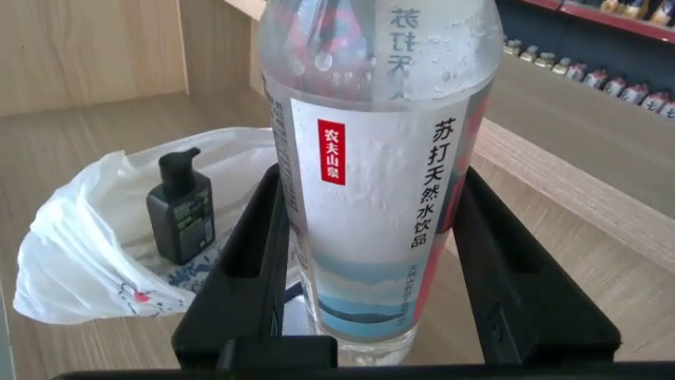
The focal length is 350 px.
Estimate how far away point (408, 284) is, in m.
0.11
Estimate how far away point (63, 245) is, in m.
0.32
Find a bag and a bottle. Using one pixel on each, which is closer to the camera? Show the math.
Bag: at (95, 270), depth ≈ 31.9 cm
Bottle: at (179, 201), depth ≈ 36.0 cm
Comparison: 31.9 < 36.0
Answer: bag
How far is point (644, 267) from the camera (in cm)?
32.7
